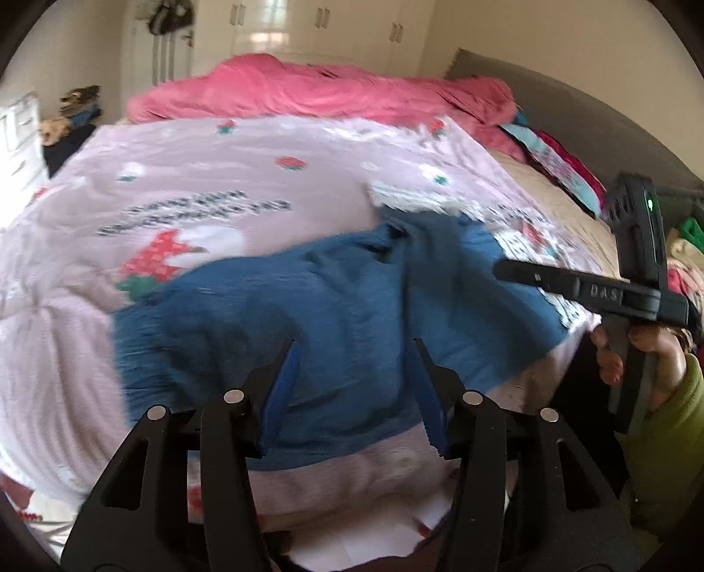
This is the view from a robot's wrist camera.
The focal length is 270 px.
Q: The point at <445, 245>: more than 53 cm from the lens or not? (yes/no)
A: No.
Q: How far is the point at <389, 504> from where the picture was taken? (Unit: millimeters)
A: 159 mm.
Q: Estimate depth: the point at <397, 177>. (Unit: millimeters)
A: 482 mm.
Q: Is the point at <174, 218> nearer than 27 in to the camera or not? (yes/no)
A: Yes.
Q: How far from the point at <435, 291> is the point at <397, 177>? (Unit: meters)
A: 0.302 m.
